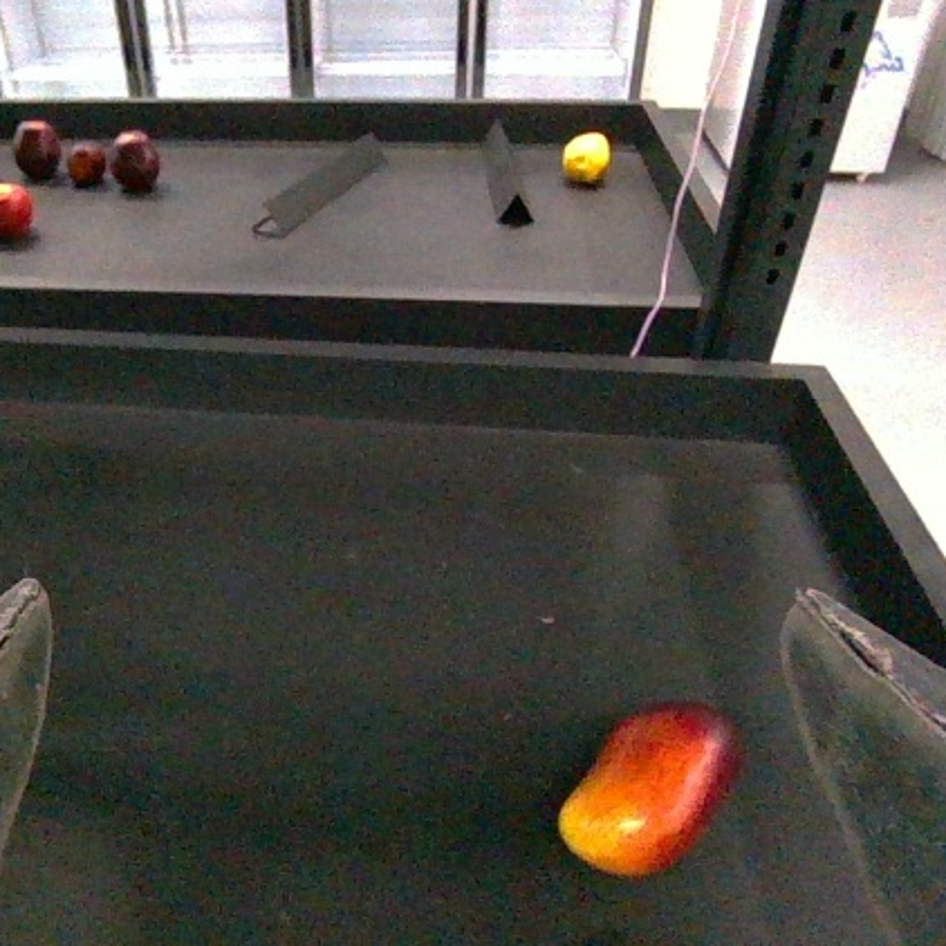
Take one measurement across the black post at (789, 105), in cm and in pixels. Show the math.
True span: about 7.3 cm
Edges: (749, 93), (843, 123)
Span in the image = sqrt((843 - 749)^2 + (123 - 93)^2) = 99 px
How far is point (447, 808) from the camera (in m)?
0.502
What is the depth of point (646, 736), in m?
0.479
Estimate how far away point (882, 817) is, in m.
0.084
